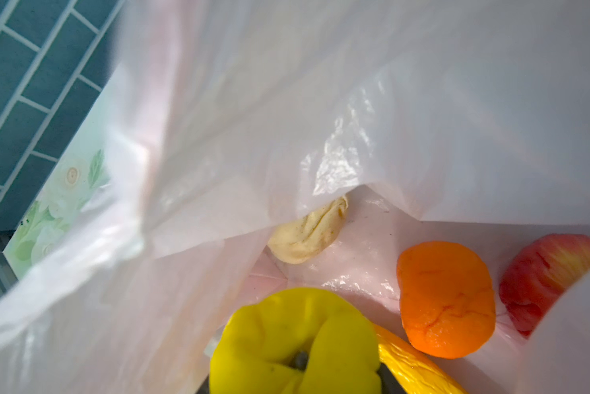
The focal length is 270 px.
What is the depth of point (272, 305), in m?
0.093
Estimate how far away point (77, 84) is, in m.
0.391
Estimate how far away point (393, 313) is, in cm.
21.3
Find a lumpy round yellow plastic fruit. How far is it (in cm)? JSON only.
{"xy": [266, 387], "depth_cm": 7.5}
